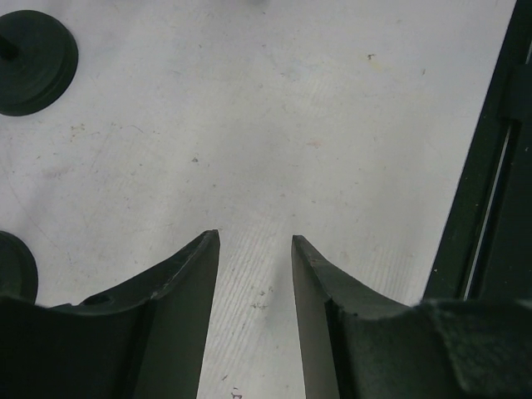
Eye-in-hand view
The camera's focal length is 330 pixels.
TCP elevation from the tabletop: 13.0 cm
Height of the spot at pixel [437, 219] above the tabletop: 0.0 cm
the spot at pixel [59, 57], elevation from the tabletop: 1.6 cm
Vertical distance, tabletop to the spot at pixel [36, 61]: 1.8 cm
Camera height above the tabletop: 27.8 cm
